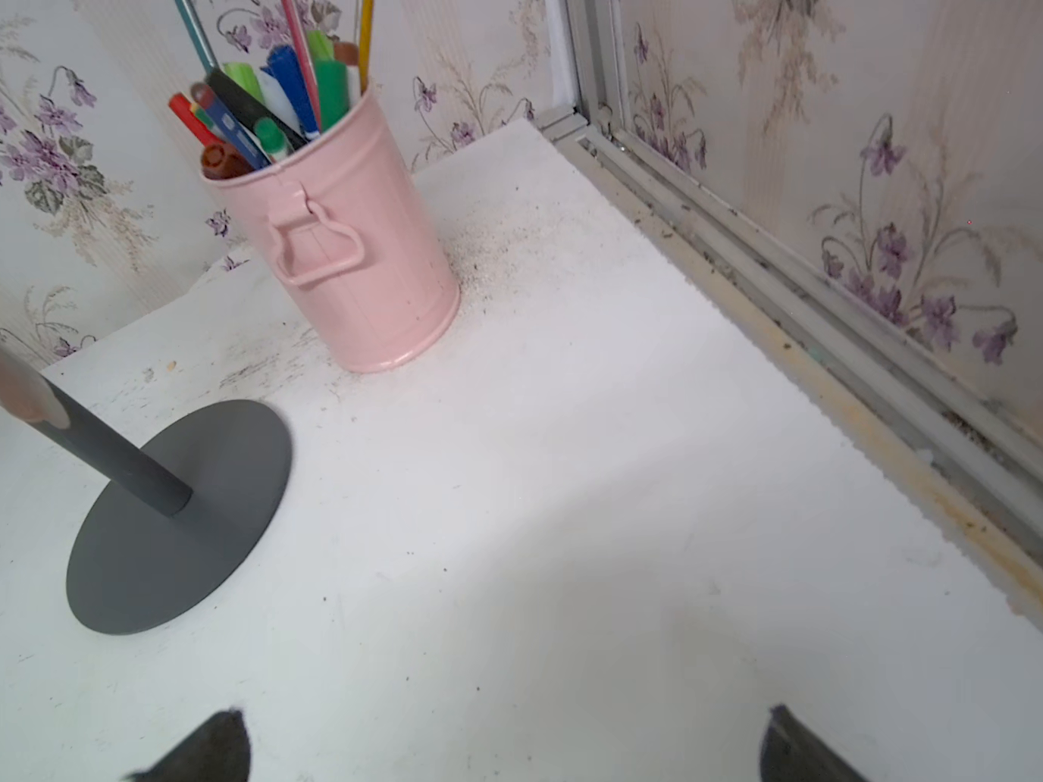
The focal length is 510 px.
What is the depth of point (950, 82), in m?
0.203
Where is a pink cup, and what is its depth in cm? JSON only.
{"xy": [331, 216], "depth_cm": 23.8}
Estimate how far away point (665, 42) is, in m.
0.366
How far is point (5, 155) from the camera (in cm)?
40.7
